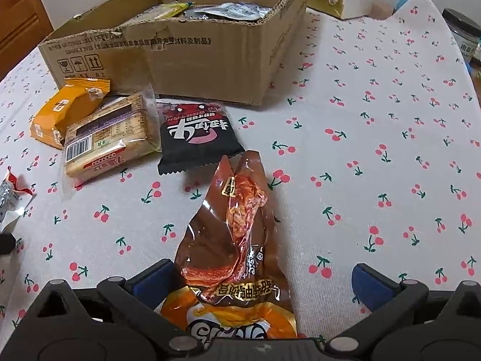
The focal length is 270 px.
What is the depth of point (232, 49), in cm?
17.0
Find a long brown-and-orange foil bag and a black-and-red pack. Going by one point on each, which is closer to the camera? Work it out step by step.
Long brown-and-orange foil bag: pixel (236, 293), depth: about 12.4 cm
Black-and-red pack: pixel (197, 134), depth: about 17.0 cm
Depths: 12.4 < 17.0
Answer: long brown-and-orange foil bag
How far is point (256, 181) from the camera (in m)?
0.148
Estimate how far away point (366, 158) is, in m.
0.197
